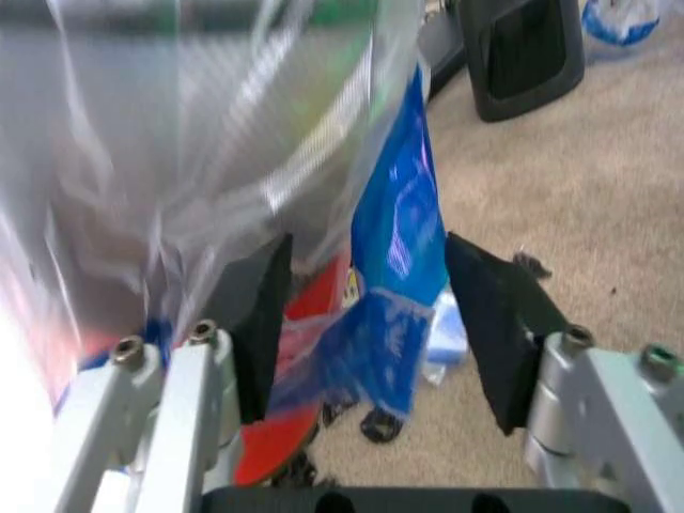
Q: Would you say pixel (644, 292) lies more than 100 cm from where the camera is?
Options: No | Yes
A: No
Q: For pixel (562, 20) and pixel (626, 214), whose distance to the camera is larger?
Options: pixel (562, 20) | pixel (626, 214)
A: pixel (562, 20)
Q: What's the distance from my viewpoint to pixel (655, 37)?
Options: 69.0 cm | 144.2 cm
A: 69.0 cm
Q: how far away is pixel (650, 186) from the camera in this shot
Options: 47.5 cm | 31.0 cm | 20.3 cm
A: 47.5 cm
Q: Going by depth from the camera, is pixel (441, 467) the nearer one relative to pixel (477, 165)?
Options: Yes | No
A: Yes
